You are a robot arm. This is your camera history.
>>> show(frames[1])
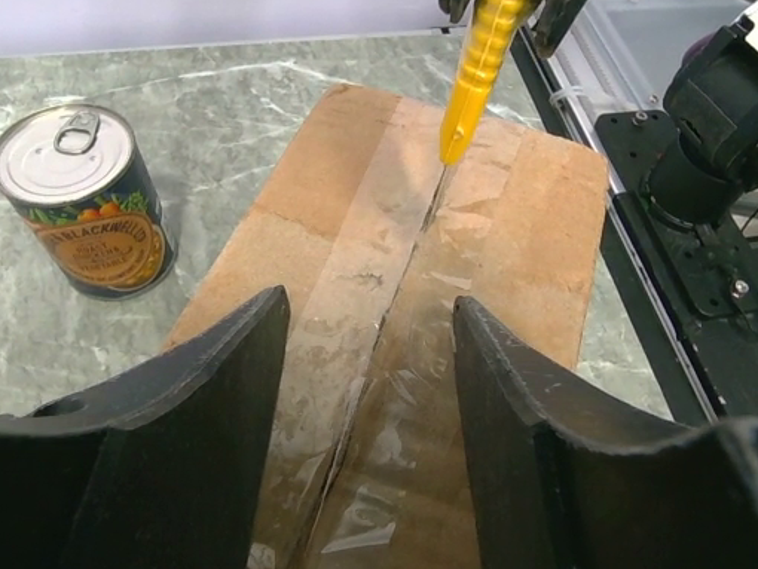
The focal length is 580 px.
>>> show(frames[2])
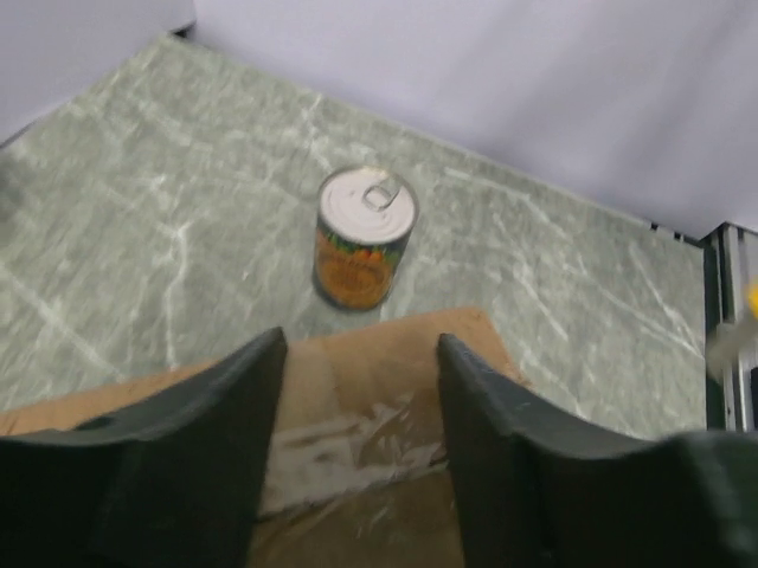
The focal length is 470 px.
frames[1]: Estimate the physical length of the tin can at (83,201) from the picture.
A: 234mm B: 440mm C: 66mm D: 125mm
D
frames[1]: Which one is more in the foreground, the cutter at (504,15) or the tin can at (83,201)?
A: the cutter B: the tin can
A
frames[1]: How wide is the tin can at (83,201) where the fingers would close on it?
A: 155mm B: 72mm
B
